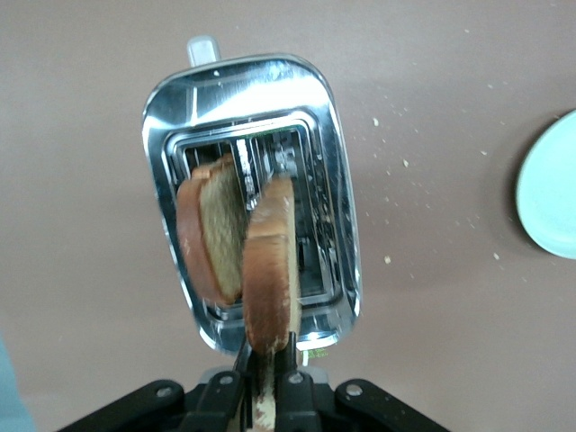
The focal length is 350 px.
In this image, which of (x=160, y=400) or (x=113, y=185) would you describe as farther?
(x=113, y=185)

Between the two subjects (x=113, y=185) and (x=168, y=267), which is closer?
(x=113, y=185)

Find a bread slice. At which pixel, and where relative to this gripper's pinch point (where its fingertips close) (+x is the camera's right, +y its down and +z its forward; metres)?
(271, 271), offset (0.002, -0.041, -0.022)

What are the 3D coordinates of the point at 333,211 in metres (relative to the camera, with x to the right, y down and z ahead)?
(0.033, -0.007, 0.273)

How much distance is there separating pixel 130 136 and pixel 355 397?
0.42m

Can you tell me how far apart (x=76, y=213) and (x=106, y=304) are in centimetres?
13.6

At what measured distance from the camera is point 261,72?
24.4cm

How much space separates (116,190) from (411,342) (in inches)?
18.32

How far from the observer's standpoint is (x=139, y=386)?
1.754 feet

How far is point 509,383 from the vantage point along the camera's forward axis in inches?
21.10

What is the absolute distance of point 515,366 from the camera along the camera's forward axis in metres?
0.53

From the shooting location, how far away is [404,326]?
0.51 meters

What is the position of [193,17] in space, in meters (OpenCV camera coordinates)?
(-0.112, -0.231, 0.396)

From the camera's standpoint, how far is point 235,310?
0.972ft

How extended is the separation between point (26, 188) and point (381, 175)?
0.46 metres

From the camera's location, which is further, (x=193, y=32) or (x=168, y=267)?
(x=168, y=267)

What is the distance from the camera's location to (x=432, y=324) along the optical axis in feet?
1.66

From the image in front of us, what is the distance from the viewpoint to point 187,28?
399 millimetres
